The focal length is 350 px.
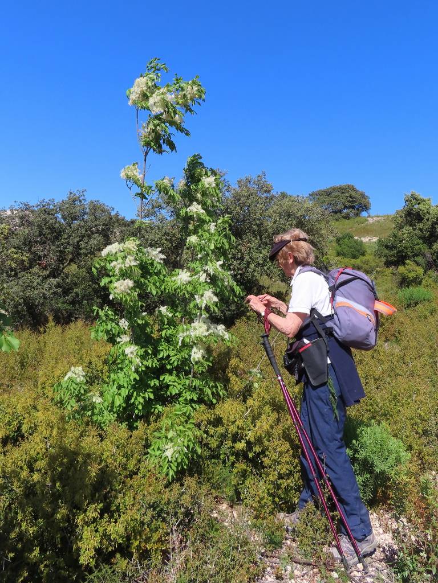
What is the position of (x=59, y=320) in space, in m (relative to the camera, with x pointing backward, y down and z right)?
(-10.66, 0.91, -4.91)

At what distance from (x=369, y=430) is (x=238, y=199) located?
8917mm

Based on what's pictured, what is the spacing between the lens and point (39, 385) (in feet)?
15.6

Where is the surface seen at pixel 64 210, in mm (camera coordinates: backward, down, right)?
(-11125, -2595, -4979)

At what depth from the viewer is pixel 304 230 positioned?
474 inches

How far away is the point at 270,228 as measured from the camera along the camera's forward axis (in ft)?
35.8

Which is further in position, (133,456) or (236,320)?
(236,320)

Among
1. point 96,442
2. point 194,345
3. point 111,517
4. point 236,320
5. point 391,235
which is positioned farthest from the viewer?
point 391,235

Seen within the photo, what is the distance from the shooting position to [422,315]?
28.7 feet

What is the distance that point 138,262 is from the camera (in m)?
3.30

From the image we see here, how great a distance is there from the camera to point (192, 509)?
2592mm

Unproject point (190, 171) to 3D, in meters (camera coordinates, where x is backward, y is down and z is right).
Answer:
(-3.95, -1.37, -0.32)

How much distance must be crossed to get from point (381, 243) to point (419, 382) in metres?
12.1

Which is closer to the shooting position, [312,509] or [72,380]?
[312,509]

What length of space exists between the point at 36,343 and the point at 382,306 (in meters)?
7.37

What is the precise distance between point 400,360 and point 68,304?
9063mm

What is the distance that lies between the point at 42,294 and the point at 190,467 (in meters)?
8.49

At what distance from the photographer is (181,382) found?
372 centimetres

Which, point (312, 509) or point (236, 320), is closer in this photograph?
point (312, 509)

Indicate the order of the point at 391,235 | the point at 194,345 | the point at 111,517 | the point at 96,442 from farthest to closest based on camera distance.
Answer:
the point at 391,235 > the point at 194,345 > the point at 96,442 > the point at 111,517

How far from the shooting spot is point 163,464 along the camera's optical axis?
2.87 meters

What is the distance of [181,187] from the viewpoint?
3.95m

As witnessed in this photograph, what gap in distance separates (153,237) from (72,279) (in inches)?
119
